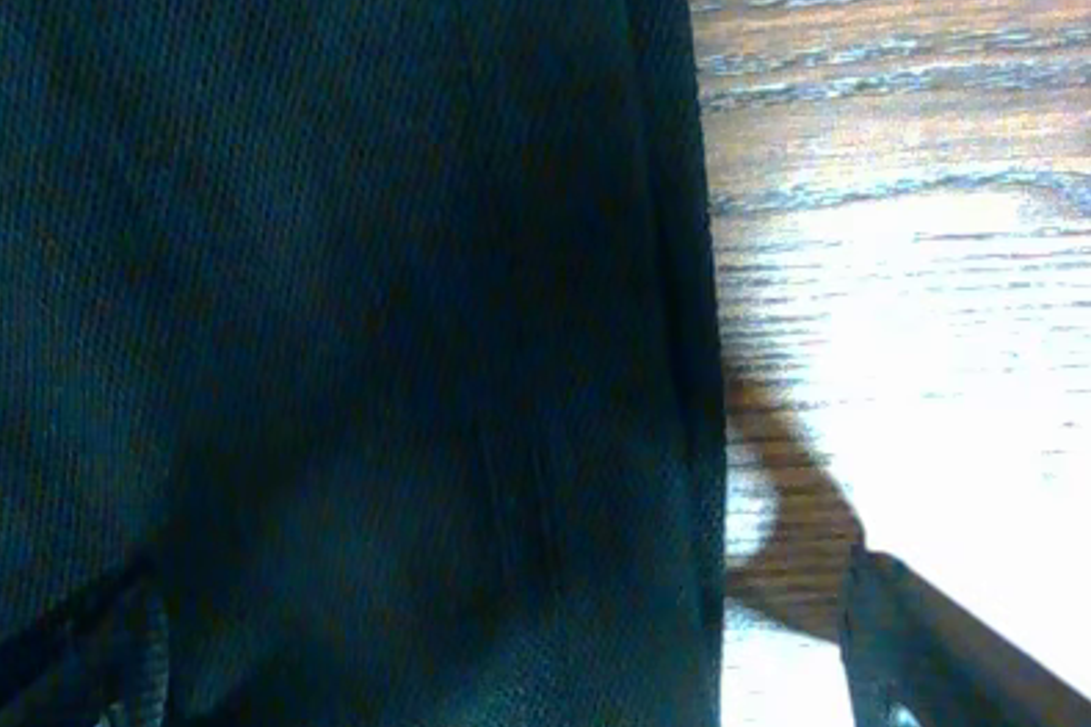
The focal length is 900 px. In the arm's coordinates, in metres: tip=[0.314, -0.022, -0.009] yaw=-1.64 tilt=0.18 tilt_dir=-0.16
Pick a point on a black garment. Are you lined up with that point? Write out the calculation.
Black garment: at (150, 158)
Where the gripper would land: (467, 608)
Offset right in the image ≈ -0.030 m
Offset up in the image ≈ 0.048 m
Image right, in the arm's axes = (cos(yaw), sin(yaw)) = (cos(-1.64), sin(-1.64)) = (-0.069, -0.998)
Image up, in the arm's axes = (-sin(yaw), cos(yaw)) = (0.998, -0.069)
Move = offset right × image right + offset up × image up = -0.030 × (-0.069, -0.998) + 0.048 × (0.998, -0.069) = (0.050, 0.027) m
New position = tip + move = (0.314, -0.022) + (0.050, 0.027) = (0.364, 0.005) m
Distance to move = √(0.050² + 0.027²) = 0.057 m
Lined up (within 0.02 m)? 0.057 ≥ 0.02, so no
